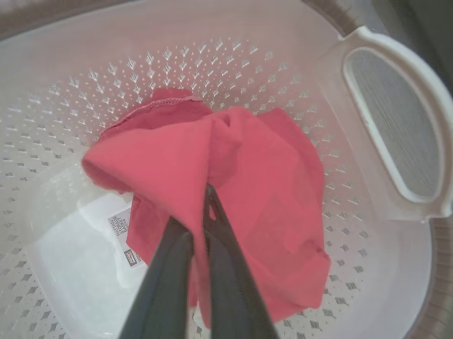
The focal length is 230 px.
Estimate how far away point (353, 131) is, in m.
0.15
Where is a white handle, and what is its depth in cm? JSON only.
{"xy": [363, 40], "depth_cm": 11.7}
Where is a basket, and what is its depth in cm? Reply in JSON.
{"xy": [12, 265], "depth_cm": 19.9}
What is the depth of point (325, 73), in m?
0.15
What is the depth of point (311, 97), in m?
0.17
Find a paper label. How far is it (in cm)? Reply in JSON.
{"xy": [120, 219], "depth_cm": 24.4}
